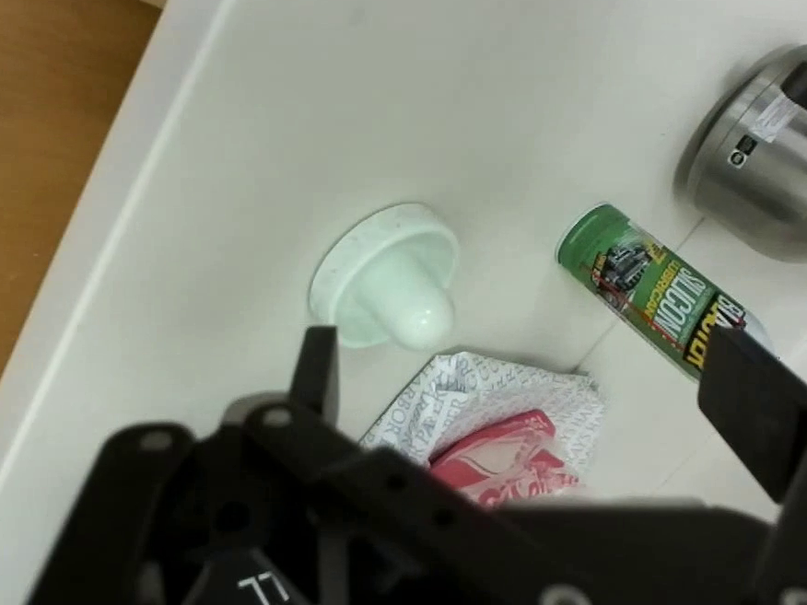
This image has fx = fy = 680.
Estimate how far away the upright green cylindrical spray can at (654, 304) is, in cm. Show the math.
Real span ~ 6.4 cm
Edge pixels: (635, 328), (688, 263)
Span in pixels = sqrt((688 - 635)**2 + (328 - 263)**2) = 84 px
Distance = focal length * real span / span in pixels = 680 * 6.4 / 84 = 51.8 cm
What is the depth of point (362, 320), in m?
0.419
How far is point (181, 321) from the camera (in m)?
0.357
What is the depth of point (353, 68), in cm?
31.4
